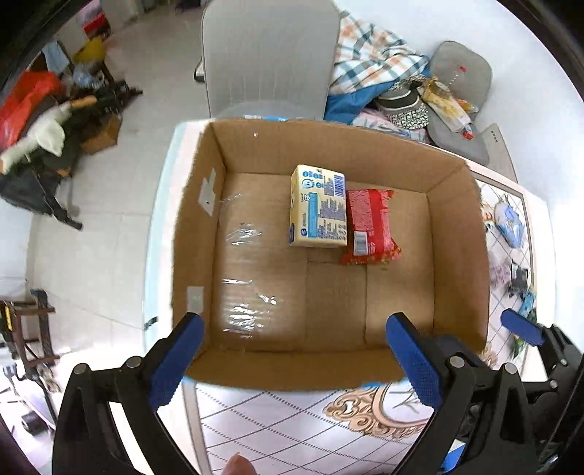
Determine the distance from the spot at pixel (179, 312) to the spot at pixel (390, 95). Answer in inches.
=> It's about 35.6 in.
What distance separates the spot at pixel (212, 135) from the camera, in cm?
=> Around 20.4 cm.
